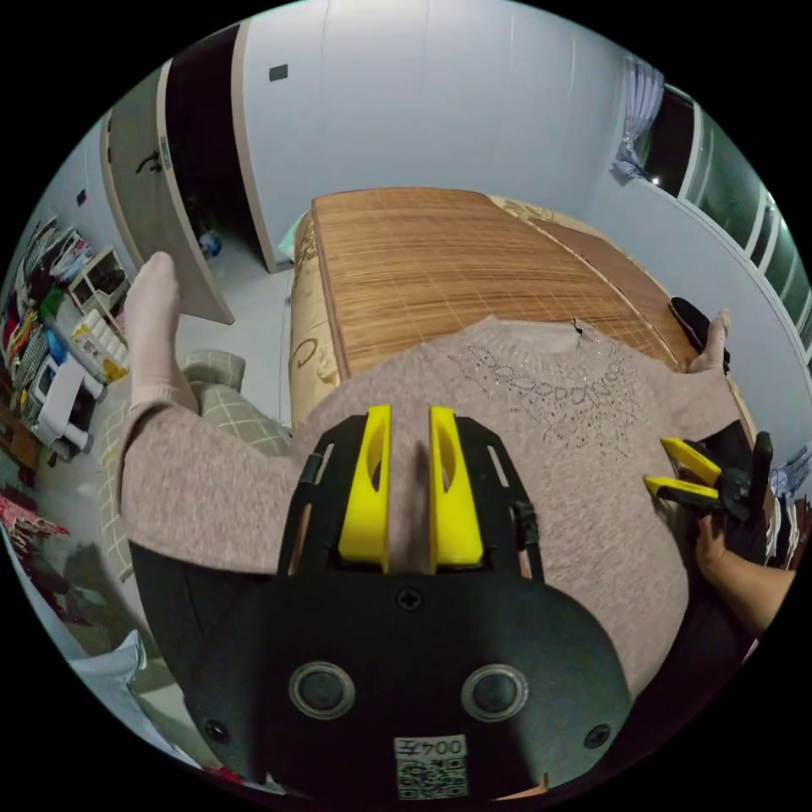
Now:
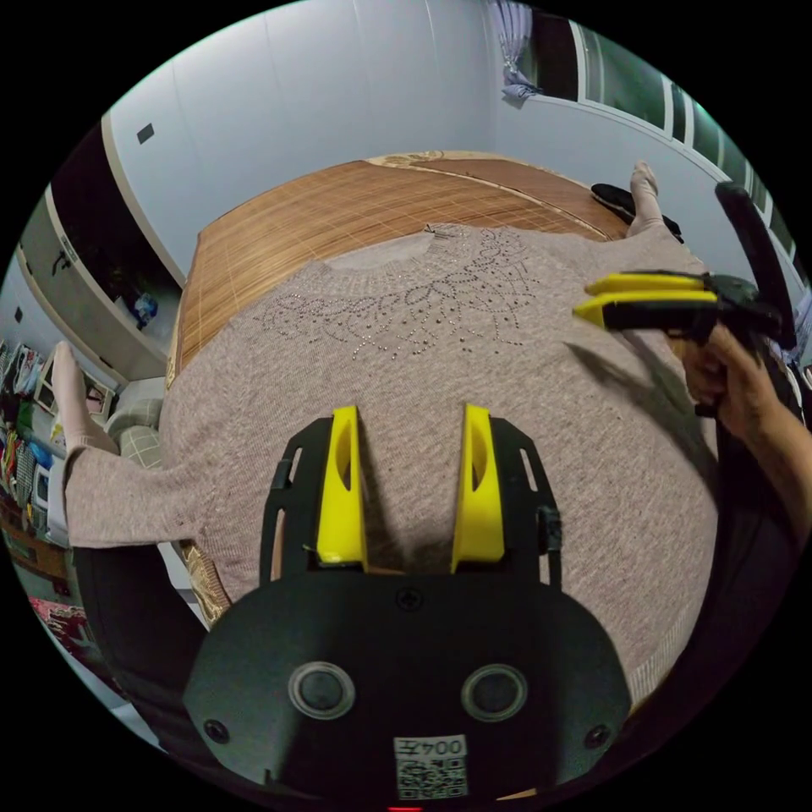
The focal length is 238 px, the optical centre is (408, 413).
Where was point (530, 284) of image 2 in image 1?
[634, 407]
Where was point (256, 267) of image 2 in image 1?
[422, 287]
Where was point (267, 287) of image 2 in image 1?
[446, 321]
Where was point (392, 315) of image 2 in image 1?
[565, 409]
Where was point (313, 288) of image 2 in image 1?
[500, 350]
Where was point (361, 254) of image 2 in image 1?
[530, 329]
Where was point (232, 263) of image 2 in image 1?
[382, 262]
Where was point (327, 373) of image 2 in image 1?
[528, 445]
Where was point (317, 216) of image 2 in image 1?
[467, 252]
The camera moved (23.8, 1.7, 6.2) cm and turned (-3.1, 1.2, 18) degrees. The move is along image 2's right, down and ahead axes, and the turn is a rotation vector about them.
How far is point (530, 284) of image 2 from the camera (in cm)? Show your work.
Same point in image 1: (634, 407)
Lens distortion: too large to triangulate
Depth ≈ 28.4 cm
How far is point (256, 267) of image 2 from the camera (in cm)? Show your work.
Same point in image 1: (422, 287)
Lens distortion: too large to triangulate
Depth ≈ 36.5 cm
